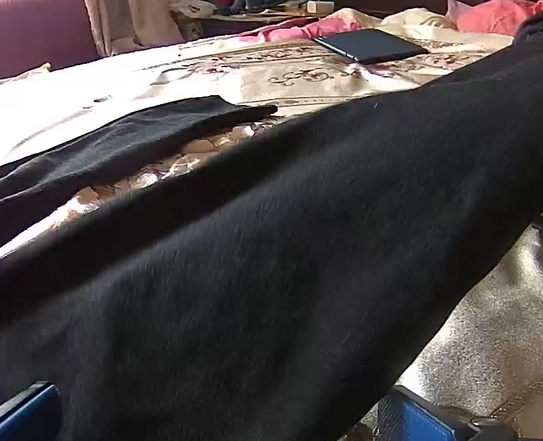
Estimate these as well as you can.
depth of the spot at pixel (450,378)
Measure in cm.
The spot at pixel (450,378) has a depth from the camera of 20.8 cm.
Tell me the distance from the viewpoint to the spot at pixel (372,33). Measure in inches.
The camera sees the spot at pixel (372,33) at a depth of 42.3 in.
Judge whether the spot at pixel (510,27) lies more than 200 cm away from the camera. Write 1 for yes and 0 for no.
0
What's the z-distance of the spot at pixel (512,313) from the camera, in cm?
Along the camera's viewing axis, the spot at pixel (512,313) is 24.4 cm out.
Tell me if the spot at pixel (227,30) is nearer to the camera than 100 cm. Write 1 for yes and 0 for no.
0
